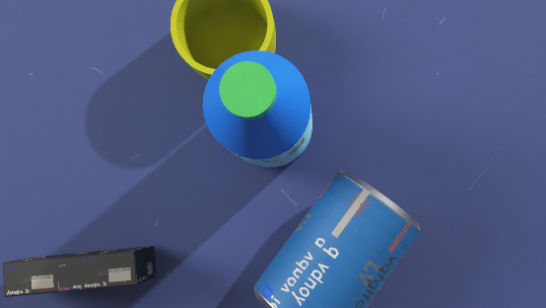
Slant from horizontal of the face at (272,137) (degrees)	61
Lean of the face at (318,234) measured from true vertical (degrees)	54
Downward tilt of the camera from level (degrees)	84
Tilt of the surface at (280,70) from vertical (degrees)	29
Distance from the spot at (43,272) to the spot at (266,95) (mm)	230
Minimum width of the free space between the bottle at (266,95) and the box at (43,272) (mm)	97
